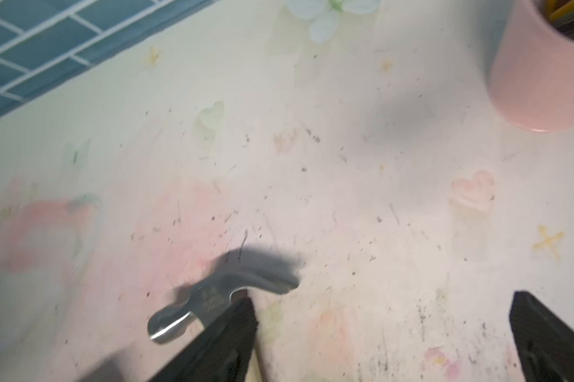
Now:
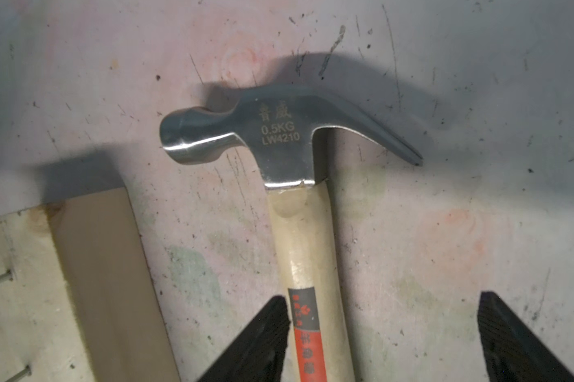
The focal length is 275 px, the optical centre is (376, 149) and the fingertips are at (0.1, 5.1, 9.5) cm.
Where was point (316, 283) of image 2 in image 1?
out of view
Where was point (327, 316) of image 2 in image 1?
out of view
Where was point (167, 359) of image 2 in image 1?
out of view
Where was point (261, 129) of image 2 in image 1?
[203, 304]
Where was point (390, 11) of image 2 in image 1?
[267, 215]
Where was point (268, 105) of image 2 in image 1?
[205, 289]
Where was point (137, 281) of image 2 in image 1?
out of view
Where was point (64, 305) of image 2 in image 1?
out of view
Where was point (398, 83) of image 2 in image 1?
[278, 250]
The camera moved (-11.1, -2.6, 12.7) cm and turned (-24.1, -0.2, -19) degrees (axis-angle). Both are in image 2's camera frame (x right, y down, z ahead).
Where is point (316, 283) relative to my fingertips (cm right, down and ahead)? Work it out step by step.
In image 1: out of view, so can't triangulate
Estimated depth ≈ 14.1 cm
Right of the camera ≈ -3.1 cm
Down from the camera ≈ 6.5 cm
Offset = (right, down, depth) - fingertips = (-3.1, 6.5, 14.1) - (0.1, 5.1, 9.5) = (-3.2, 1.4, 4.6) cm
Is that point where the fingertips would close? no
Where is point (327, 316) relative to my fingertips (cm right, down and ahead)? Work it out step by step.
In image 1: out of view, so can't triangulate
Estimated depth ≈ 14.3 cm
Right of the camera ≈ -2.6 cm
Down from the camera ≈ 8.1 cm
Offset = (right, down, depth) - fingertips = (-2.6, 8.1, 14.3) - (0.1, 5.1, 9.5) = (-2.7, 3.0, 4.8) cm
Is that point where the fingertips would close? no
